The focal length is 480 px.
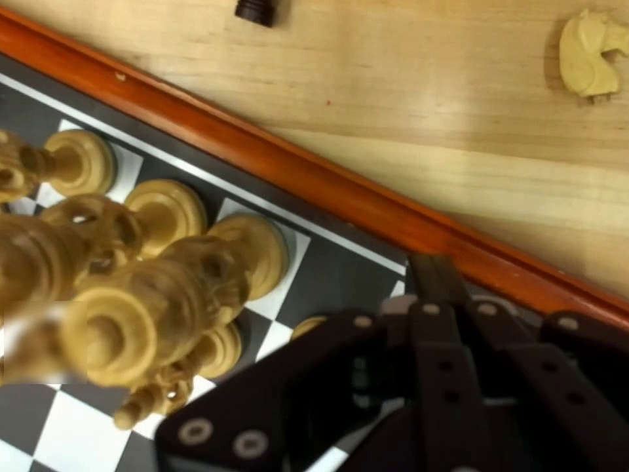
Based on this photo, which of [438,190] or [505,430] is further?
[438,190]

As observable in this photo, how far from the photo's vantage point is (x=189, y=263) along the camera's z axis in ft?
0.446

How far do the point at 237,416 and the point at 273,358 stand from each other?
0.018m

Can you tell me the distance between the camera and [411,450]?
8.1 cm

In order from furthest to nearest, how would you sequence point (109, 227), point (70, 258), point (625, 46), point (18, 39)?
point (18, 39) → point (625, 46) → point (109, 227) → point (70, 258)

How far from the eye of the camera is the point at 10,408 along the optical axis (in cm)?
24.1

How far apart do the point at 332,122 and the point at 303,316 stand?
0.085m

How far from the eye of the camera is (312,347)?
0.108 m

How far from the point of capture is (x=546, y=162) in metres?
0.195

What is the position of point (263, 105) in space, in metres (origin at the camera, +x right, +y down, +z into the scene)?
(-0.023, -0.058, 0.216)

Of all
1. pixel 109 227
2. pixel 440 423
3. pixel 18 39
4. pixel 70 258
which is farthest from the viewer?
pixel 18 39

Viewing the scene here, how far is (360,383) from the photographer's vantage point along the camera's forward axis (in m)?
0.121

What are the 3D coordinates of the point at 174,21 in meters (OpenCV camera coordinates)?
(-0.062, -0.095, 0.218)

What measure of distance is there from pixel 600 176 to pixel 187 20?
0.190 metres

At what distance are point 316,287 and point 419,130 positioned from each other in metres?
0.080

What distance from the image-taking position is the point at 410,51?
0.656 feet

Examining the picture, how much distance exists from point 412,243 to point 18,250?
0.438 feet

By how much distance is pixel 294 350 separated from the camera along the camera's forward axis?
10.8 centimetres

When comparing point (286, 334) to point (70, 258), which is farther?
point (286, 334)

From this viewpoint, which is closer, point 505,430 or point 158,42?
point 505,430

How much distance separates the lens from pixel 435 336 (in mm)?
112

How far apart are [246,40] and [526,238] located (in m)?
0.149

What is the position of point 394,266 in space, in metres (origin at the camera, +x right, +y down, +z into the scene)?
(0.033, 0.012, 0.194)
